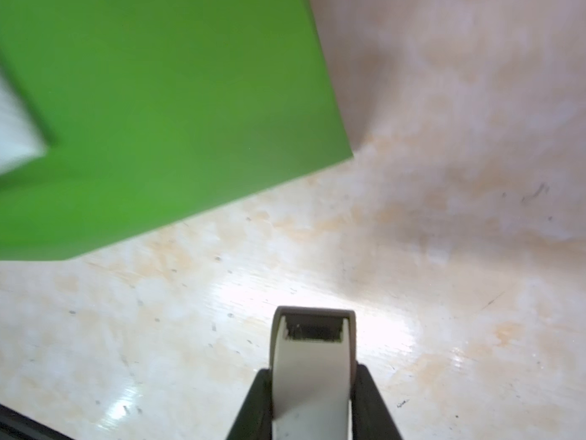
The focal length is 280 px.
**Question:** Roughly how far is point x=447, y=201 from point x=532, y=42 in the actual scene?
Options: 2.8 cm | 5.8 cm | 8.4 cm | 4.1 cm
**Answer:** 8.4 cm

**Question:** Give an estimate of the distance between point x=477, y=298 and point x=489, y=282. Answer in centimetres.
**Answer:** 1.1 cm

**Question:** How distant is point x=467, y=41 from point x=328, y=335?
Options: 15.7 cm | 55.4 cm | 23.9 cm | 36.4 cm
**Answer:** 15.7 cm

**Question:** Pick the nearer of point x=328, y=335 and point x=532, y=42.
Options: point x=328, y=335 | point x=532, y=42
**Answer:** point x=328, y=335

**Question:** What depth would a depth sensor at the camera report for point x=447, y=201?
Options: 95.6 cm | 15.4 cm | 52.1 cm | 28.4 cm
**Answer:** 15.4 cm

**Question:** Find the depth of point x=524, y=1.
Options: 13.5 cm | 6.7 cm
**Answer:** 13.5 cm

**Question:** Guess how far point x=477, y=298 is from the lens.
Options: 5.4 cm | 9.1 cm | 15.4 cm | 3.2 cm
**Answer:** 15.4 cm

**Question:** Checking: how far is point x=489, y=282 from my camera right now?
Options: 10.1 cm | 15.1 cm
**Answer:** 15.1 cm

